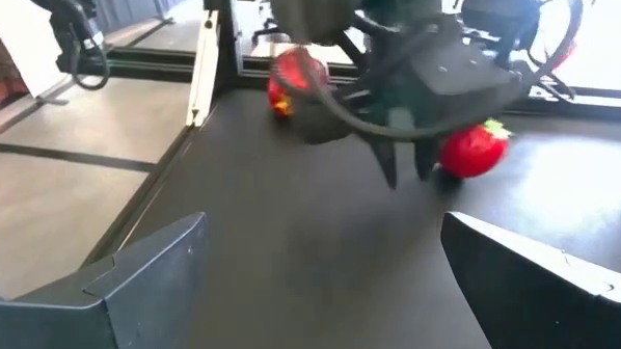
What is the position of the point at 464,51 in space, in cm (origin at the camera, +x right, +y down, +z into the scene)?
(10.5, -8.4, 23.2)

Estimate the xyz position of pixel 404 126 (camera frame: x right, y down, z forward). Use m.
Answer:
(0.068, -0.035, 0.247)

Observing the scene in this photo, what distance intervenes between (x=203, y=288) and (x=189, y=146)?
198mm

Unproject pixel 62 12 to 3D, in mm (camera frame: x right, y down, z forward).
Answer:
(-380, -248, 503)

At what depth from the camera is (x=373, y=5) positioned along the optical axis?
0.739 feet

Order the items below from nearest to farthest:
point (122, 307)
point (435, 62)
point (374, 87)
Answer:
point (122, 307) < point (435, 62) < point (374, 87)

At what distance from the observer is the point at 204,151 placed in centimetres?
39.8

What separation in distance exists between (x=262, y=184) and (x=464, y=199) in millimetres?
209

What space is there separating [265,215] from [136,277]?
25.6 centimetres

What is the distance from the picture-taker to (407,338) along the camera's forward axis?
237mm

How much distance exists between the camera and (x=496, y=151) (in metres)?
0.329

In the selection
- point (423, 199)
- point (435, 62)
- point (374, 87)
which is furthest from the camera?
point (423, 199)

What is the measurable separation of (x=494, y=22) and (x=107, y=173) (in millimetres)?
2015

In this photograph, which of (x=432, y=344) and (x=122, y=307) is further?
(x=432, y=344)

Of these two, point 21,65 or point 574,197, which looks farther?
point 21,65

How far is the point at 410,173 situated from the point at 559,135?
0.764 ft

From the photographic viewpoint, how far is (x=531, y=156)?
410 mm

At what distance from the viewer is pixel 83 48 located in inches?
21.63

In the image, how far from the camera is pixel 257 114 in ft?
1.529

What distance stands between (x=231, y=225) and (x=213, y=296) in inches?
2.84

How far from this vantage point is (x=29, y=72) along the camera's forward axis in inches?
96.69

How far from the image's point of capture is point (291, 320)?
0.244 meters

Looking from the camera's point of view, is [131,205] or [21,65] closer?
[131,205]
